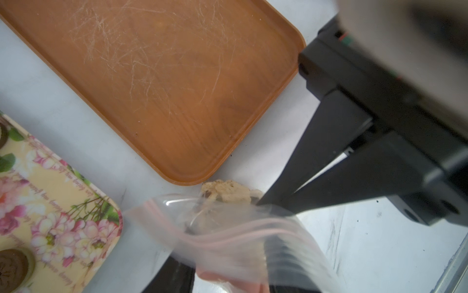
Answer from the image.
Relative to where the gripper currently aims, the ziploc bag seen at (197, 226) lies 1.9 centimetres to the left and 1.1 centimetres up.
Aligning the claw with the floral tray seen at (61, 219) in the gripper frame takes 14.8 centimetres to the left and 3.2 centimetres down.
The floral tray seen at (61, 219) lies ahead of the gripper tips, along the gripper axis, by 3.7 centimetres.
